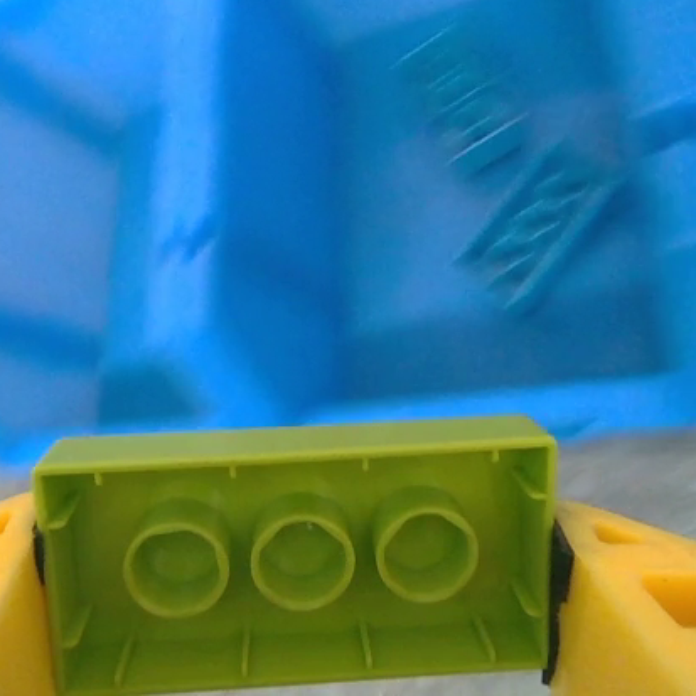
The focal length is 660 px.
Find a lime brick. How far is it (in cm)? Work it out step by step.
Position in the image: (295, 536)
Edges: (46, 568), (548, 544)
Size in pixels = √((548 - 46)² + (568 - 544)²) = 503 px
Real size ≈ 5.8 cm
Distance from the camera = focal length · real size / size in pixels = 660 · 5.8 / 503 = 7.6 cm
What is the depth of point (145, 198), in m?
0.394
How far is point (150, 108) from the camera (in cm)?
41.0
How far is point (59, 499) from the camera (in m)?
0.078
